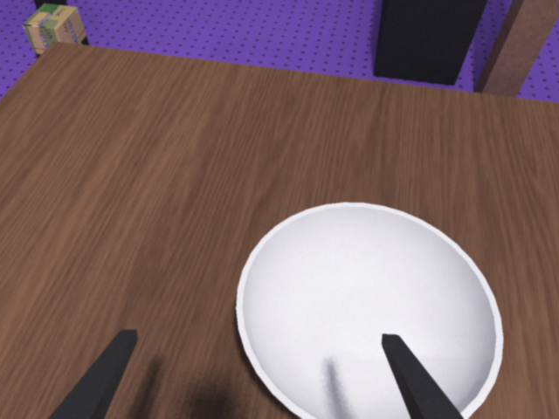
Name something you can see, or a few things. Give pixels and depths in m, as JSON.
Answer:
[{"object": "bowl", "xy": [357, 295], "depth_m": 0.275}]

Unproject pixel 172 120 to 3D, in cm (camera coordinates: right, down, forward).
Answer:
(-8.9, -7.4, 37.5)

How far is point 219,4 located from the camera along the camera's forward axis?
6.780 ft

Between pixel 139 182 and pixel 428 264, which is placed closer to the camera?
pixel 428 264

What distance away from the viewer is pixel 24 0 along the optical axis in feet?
6.808

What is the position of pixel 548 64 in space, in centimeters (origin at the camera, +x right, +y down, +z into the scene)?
(102.8, -55.7, 181.1)

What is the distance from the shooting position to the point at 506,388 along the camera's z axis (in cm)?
24.8

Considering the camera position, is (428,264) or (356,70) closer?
(428,264)

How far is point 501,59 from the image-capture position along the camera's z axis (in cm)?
147.9

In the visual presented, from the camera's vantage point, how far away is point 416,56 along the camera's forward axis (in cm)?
164.9

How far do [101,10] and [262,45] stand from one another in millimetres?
792

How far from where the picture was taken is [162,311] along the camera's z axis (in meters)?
0.269

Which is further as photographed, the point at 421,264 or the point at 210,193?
the point at 210,193

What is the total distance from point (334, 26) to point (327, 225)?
1873 millimetres

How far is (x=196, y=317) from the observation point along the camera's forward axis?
26.7cm

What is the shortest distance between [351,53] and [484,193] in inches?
64.13

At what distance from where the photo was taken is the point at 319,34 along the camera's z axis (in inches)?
75.66

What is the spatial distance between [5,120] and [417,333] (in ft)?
1.172
